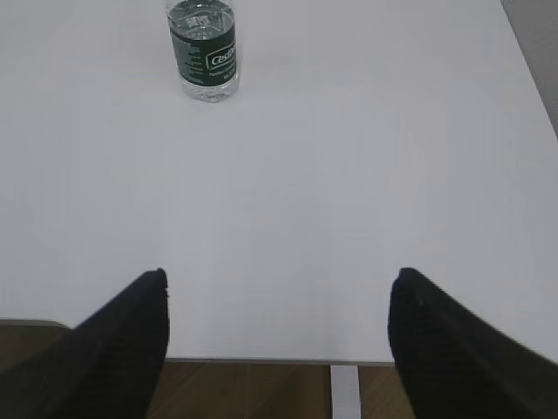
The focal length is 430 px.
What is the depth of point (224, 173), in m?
0.388
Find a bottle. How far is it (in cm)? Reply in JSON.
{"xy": [200, 24], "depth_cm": 35.9}
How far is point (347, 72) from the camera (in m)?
0.462
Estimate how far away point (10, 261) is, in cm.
33.4
